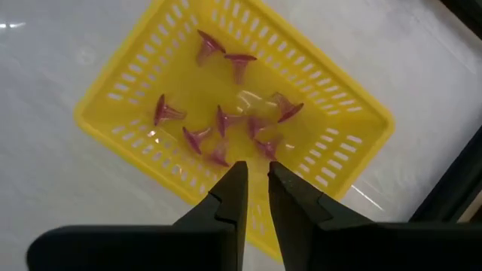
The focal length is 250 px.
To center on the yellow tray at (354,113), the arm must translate right.
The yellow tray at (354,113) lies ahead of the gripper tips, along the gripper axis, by 63 millimeters.
